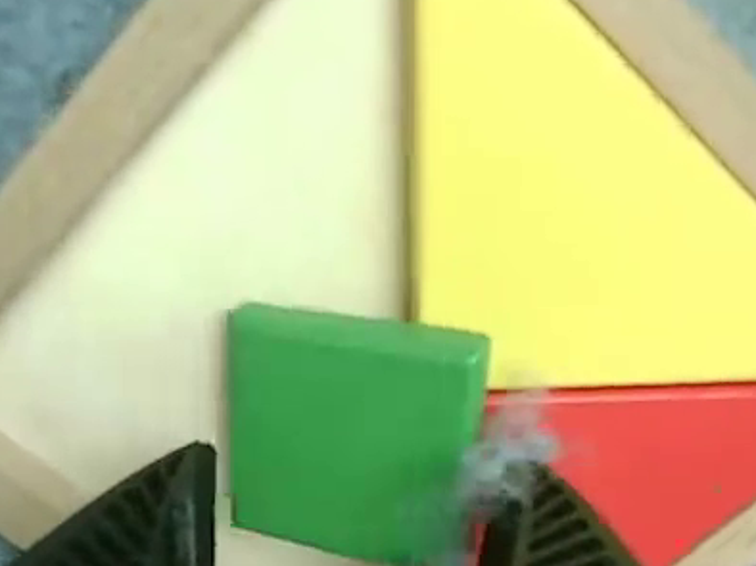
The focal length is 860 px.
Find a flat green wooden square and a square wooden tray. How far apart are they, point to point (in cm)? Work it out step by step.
Flat green wooden square: at (355, 426), depth ≈ 11.9 cm
Square wooden tray: at (85, 165), depth ≈ 11.4 cm
Difference in the image plane ≈ 5.0 cm
Depth difference = 11.9 - 11.4 = 0.5 cm
Straight-line distance = sqrt(difference in the image plane^2 + depth difference^2) = sqrt(5.0^2 + 0.5^2) = 5.0 cm
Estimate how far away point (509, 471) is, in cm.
10.9
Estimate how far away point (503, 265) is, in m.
0.117
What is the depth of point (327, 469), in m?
0.124
